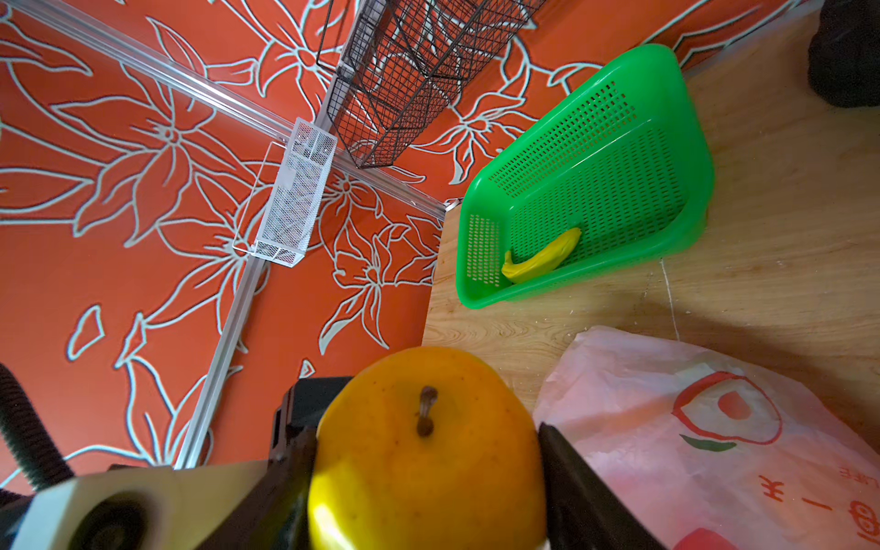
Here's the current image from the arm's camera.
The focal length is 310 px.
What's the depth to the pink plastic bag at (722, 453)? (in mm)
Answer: Approximately 212 millimetres.
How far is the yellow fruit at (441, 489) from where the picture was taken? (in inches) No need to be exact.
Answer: It's about 3 inches away.
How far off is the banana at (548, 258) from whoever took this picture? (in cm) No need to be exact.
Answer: That's 48 centimetres.
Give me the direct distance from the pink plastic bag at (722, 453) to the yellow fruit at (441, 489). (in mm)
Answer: It's about 254 millimetres.
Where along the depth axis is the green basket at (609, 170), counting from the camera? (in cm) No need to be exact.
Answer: I'd say 47 centimetres.
